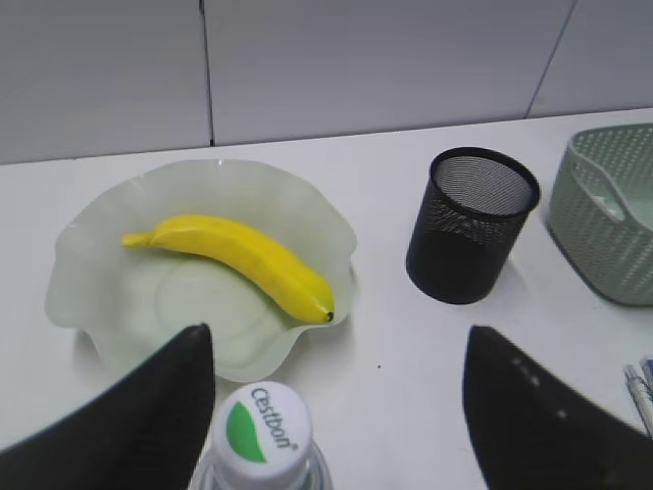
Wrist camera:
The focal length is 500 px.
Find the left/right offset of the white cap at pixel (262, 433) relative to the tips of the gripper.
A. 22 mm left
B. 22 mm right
A.

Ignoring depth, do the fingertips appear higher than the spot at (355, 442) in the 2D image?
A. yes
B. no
A.

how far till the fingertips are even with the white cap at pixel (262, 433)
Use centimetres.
1.9 cm

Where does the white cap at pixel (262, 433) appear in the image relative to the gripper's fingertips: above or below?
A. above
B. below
B.

